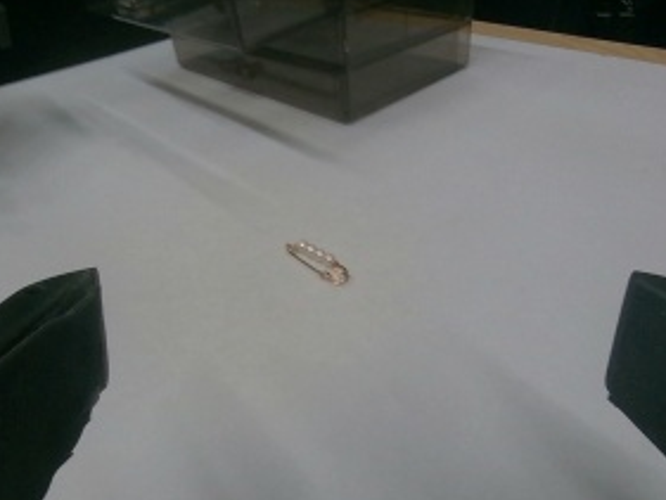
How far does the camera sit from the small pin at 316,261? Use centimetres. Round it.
24cm

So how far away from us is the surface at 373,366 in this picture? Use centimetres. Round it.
19cm

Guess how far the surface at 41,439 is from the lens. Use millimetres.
66mm

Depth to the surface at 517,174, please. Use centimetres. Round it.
29cm

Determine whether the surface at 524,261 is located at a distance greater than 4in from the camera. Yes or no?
yes

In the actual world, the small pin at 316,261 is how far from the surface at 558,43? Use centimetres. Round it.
34cm

